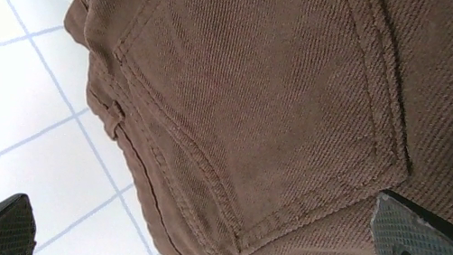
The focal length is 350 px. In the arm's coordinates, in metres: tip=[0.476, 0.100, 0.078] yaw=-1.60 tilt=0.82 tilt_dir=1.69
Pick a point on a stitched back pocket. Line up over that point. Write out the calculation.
Stitched back pocket: at (271, 78)
Going straight down, the gripper lands at: (308, 127)
Error right in the image: about -0.018 m
Error up in the image: about 0.012 m
Image right, in the arm's axes = (cos(yaw), sin(yaw)) = (cos(-1.60), sin(-1.60)) = (-0.029, -1.000)
Image up, in the arm's axes = (-sin(yaw), cos(yaw)) = (1.000, -0.029)
Move = error right * image right + error up * image up = -0.018 * (-0.029, -1.000) + 0.012 * (1.000, -0.029) = (0.013, 0.018) m
New position = tip + move = (0.476, 0.100) + (0.013, 0.018) = (0.489, 0.118) m
Length of the move = sqrt(0.013^2 + 0.018^2) = 0.022 m
Lined up to begin with (within 0.02 m)? 0.022 >= 0.02, so no
